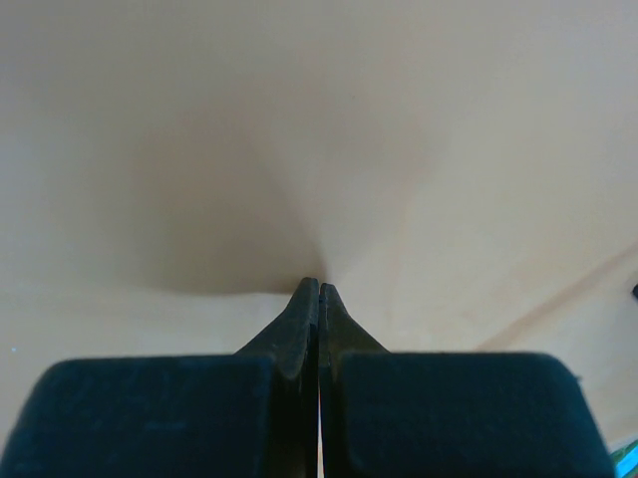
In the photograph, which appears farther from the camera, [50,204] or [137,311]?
[137,311]

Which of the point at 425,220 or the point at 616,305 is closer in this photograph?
the point at 425,220

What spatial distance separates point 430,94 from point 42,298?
13.6 centimetres

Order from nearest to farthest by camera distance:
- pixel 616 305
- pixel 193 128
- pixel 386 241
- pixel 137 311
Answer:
pixel 193 128 < pixel 137 311 < pixel 386 241 < pixel 616 305

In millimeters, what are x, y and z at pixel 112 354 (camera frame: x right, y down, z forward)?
(-69, 39, 131)

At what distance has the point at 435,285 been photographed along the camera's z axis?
178mm

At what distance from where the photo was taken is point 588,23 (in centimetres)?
14.0

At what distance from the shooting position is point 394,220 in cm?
15.1

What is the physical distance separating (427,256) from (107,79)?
13.1 centimetres

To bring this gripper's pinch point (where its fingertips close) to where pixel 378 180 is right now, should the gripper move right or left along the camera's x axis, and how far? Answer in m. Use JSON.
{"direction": "right", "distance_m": 0.021}

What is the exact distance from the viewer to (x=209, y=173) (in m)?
0.115

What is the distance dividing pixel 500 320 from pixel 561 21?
0.480ft

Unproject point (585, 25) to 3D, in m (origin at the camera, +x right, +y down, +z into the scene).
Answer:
(0.098, -0.078, 0.140)

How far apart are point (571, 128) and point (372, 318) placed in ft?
0.385

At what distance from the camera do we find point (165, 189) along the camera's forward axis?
0.112 meters

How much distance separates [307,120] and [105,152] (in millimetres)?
57

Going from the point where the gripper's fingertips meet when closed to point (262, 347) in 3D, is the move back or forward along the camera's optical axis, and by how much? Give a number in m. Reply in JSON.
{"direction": "back", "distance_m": 0.065}

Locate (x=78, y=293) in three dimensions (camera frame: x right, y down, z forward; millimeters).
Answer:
(-71, 16, 116)

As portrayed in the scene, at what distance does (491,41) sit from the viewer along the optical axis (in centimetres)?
12.9

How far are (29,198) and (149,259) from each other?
3.5 centimetres

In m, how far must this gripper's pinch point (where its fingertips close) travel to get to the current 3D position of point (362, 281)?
0.021

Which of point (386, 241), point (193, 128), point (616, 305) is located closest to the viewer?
point (193, 128)

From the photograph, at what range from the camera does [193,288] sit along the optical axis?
0.131 m

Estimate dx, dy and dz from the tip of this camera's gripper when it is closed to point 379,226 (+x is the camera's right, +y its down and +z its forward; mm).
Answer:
(23, -24, 0)

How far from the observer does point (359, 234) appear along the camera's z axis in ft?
0.484

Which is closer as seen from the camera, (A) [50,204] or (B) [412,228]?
(A) [50,204]

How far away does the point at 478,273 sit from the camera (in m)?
0.186
